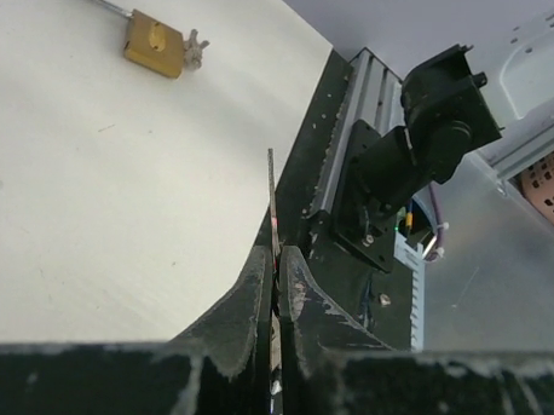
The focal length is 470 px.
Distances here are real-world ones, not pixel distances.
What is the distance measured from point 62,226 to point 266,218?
0.519 ft

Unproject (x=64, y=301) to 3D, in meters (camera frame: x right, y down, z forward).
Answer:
(-0.108, 0.048, 0.242)

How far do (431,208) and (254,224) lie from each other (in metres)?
0.267

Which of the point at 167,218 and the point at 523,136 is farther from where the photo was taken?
the point at 523,136

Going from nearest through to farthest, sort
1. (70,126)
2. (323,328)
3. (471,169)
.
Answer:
(323,328) → (70,126) → (471,169)

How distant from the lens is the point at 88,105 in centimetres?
31.9

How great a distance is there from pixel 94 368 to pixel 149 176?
0.297 metres

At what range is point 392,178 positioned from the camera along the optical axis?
1.407 ft

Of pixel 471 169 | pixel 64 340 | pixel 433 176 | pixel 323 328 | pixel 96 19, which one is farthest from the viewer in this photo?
pixel 471 169

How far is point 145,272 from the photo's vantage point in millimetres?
279

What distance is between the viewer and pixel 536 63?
339mm

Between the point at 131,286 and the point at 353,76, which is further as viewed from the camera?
the point at 353,76

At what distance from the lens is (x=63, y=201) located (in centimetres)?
27.1

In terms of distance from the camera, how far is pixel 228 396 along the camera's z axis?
4.4 cm

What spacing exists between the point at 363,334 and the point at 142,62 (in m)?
0.339

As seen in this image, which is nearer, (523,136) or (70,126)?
(70,126)

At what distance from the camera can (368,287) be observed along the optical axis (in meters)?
0.391

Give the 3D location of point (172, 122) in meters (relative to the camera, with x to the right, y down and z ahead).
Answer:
(-0.080, -0.065, 0.361)

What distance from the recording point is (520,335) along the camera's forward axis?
511mm

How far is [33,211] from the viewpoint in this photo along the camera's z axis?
25.7cm

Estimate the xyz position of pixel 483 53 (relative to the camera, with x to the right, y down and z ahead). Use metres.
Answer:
(0.162, -0.121, 0.363)

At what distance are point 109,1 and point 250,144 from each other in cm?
16.9

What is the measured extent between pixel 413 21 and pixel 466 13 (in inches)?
2.83
